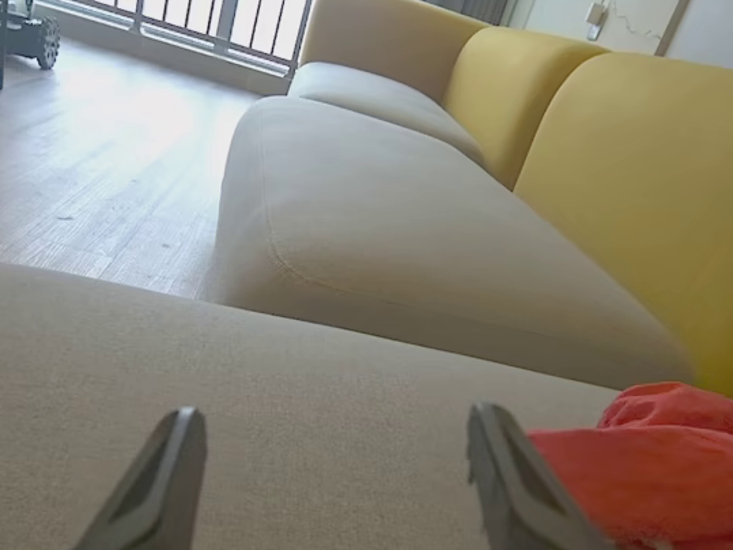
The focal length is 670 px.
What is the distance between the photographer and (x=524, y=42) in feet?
7.090

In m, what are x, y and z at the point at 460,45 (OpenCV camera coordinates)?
(0.383, -0.936, 2.923)

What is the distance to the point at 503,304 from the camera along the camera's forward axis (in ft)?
2.501

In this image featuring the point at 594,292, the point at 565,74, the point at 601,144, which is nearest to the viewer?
the point at 594,292

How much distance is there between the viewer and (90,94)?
271.1 cm

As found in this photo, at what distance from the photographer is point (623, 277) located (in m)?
1.136

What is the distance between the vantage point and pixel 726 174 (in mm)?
973

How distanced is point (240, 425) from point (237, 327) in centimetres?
13.2

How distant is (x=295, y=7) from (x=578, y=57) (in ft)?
8.237

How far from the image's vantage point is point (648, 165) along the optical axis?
1191 mm

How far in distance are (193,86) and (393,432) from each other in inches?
133.88

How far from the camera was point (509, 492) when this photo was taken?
0.268 ft

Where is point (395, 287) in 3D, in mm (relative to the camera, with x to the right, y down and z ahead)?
(30, 15, 723)

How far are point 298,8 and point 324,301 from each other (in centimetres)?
362.9

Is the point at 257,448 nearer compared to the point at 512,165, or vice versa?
the point at 257,448

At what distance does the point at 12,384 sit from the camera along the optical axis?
321 millimetres

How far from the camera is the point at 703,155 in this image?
1048 mm

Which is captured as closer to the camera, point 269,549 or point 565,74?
point 269,549

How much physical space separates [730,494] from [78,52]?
3.751 meters

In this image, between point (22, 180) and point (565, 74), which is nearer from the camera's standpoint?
point (22, 180)

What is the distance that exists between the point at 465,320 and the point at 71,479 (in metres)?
0.521

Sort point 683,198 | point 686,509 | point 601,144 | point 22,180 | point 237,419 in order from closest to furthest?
point 686,509, point 237,419, point 683,198, point 601,144, point 22,180

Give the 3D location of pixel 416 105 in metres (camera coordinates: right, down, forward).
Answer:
(0.159, -0.539, 2.255)
